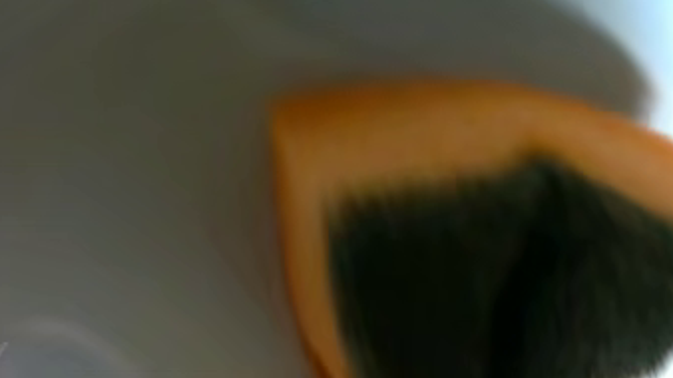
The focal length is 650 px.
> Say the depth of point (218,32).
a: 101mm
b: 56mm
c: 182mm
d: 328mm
a
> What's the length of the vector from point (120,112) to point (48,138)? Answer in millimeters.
10mm
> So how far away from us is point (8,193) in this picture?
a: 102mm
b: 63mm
a
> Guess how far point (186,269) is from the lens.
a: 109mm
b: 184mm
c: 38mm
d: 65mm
a
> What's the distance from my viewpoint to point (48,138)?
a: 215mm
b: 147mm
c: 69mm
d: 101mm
d
